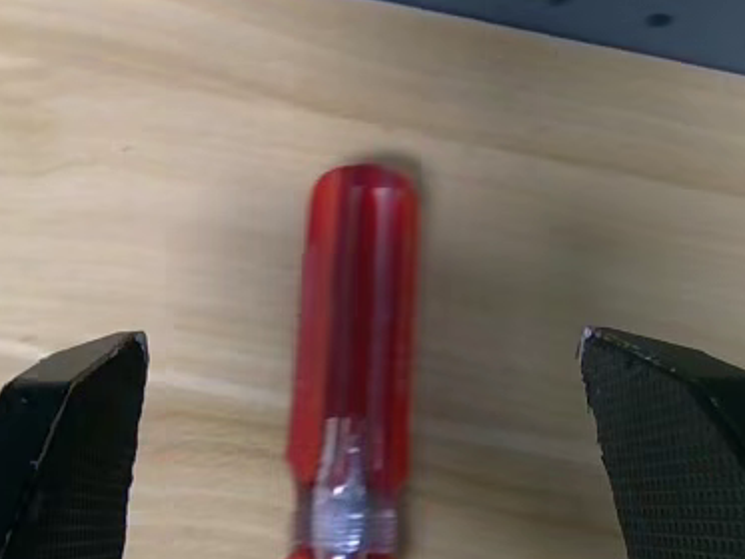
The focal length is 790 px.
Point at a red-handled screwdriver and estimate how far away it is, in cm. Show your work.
Location: (346, 388)
Edge pixels: (289, 459), (408, 468)
Apparent span = √((408 − 289)² + (468 − 459)²) = 119 px
True span ≈ 2.3 cm
Depth = focal length × true span ÷ apparent span = 790 × 2.3 ÷ 119 = 15.3 cm
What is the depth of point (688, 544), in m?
0.076
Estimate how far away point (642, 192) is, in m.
0.187
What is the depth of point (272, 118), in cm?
19.0
